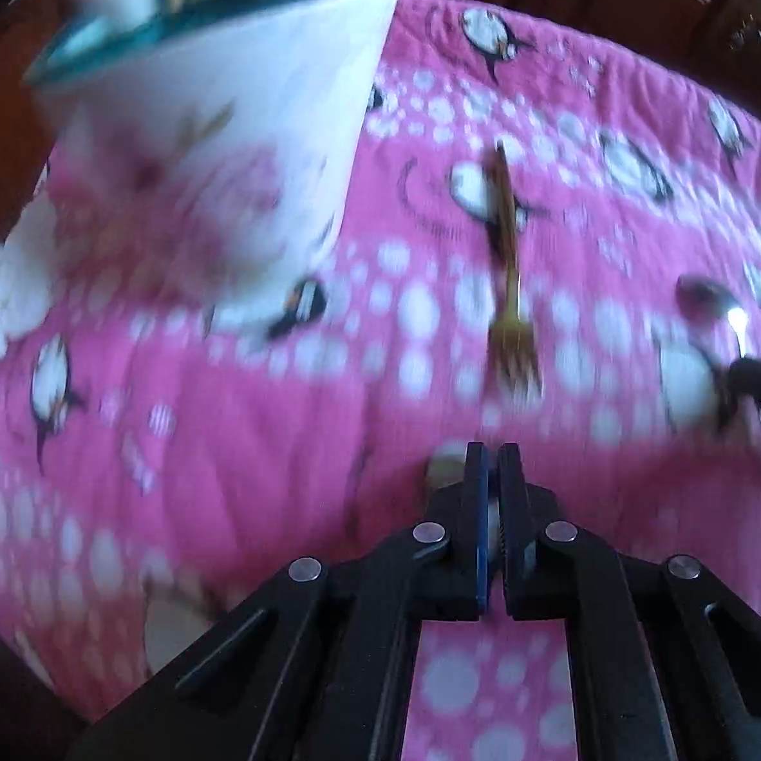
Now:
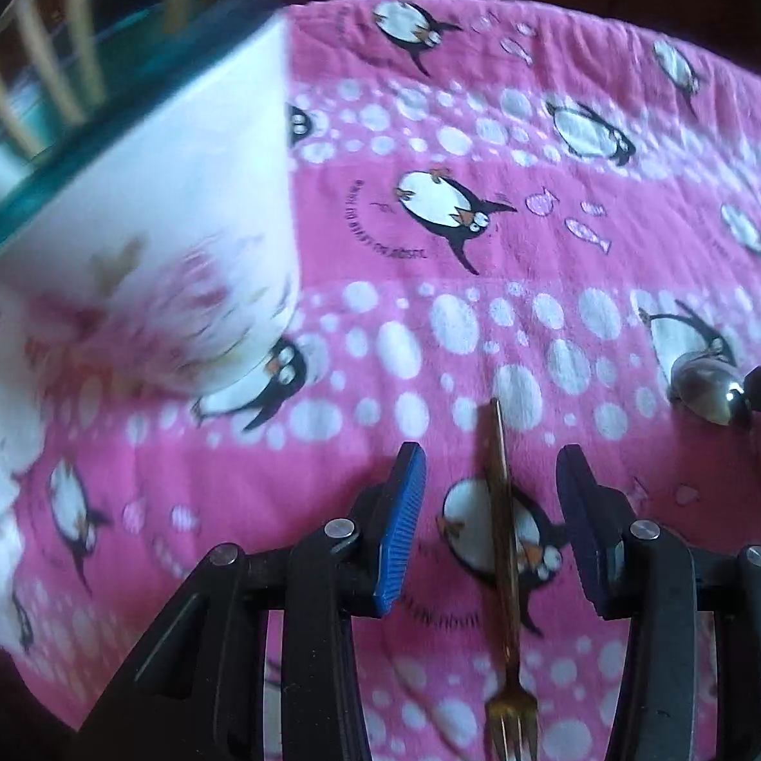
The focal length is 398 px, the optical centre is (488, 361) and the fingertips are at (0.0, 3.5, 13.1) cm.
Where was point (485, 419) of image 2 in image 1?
[485, 395]
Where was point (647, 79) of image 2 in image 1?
[696, 133]
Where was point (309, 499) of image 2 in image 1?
[295, 429]
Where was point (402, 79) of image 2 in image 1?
[473, 82]
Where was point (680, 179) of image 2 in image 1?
[710, 230]
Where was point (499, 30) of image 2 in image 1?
[570, 59]
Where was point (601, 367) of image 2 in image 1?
[606, 378]
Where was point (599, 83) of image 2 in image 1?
[651, 127]
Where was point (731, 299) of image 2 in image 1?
[738, 347]
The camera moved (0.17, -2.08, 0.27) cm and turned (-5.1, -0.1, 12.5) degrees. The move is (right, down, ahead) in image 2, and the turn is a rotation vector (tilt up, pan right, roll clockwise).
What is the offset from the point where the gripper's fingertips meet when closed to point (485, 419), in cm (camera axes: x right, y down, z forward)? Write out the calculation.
Same point in image 1: (485, 395)
Lens distortion: small
Corrected for the turn = (485, 395) rotated by (5.1, 0.1, -12.5) degrees = (489, 360)
Shift in y = 360 - 419 = -59 px
Pixels from centre = 360 - 361 = -1 px
Depth = (focal length · move down - pixels from centre · move ahead) / shift = (398 · (-2.08) - (-1) · 0.27) / (-59) = (-827.84 - (-0.27)) / (-59) = -827.57 / (-59) = 14.0 cm
Right of the camera = (x - centre x) · depth / focal length = (485 - 488) · 14.0 / 398 = -0.1 cm
Down from the camera = (y - centre y) · depth / focal length = (419 - 361) · 14.0 / 398 = 2.0 cm
From the fingertips = (right, down, depth) - fingertips = (-0.1, 2.0, 14.0) - (0.0, 3.5, 13.1) = (-0.1, -1.5, 0.9) cm
Between the fingers? maybe
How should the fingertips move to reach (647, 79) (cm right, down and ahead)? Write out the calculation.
Same point in image 1: (696, 133)
Lens distortion: too large to triangulate
Depth ≈ 20.9 cm
Right of the camera ≈ 11.1 cm
Down from the camera ≈ -19.7 cm
From the fingertips = (right, down, depth) - fingertips = (11.1, -19.7, 20.9) - (0.0, 3.5, 13.1) = (11.1, -23.2, 7.8) cm
Between the fingers? no
